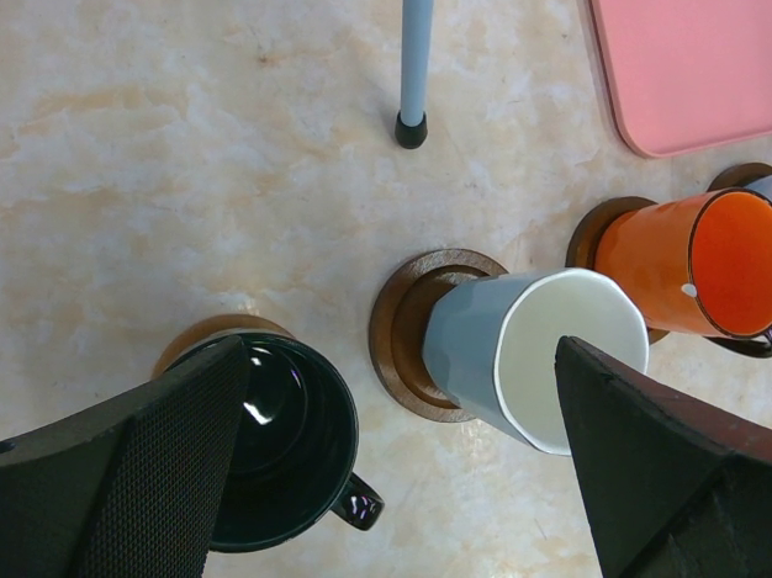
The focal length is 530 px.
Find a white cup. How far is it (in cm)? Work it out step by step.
Pixel: (502, 318)
Endpoints: (472, 412), (598, 273)
Apparent size = √((598 − 472)² + (412 − 273)²) = 188 px
Real size ≈ 8.6 cm
Distance from the camera = focal length × real size ÷ apparent size = 530 × 8.6 ÷ 188 = 24.2 cm
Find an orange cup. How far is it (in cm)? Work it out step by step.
Pixel: (720, 244)
Endpoints: (680, 332), (721, 191)
Apparent size = √((721 − 680)² + (332 − 191)²) = 147 px
Real size ≈ 8.6 cm
Distance from the camera = focal length × real size ÷ apparent size = 530 × 8.6 ÷ 147 = 31.0 cm
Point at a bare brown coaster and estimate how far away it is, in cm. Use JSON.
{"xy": [437, 270], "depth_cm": 33.1}
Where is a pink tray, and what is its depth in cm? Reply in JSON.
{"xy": [739, 63], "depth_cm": 43.6}
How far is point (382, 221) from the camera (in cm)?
33.0
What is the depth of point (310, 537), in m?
0.313
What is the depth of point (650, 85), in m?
0.401
